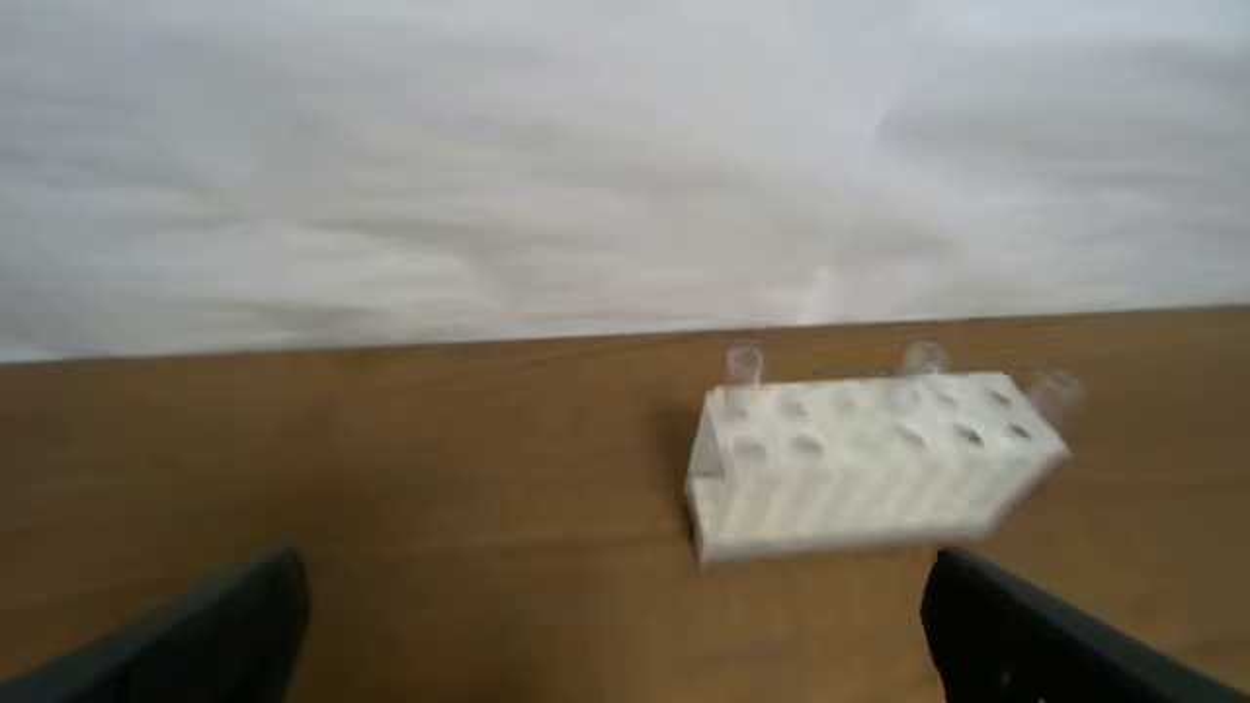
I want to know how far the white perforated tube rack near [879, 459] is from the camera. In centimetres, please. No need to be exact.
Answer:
Depth: 33 cm.
